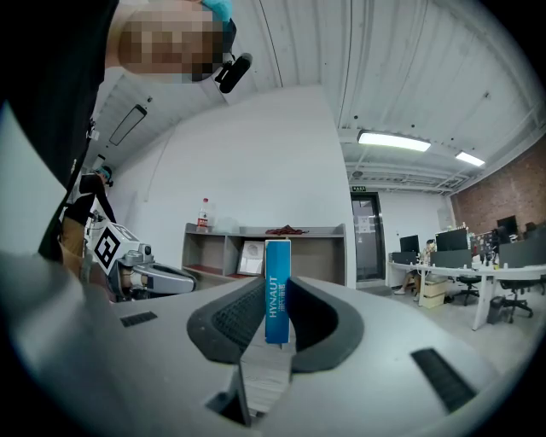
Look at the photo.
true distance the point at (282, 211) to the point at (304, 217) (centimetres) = 12.8
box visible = Yep.
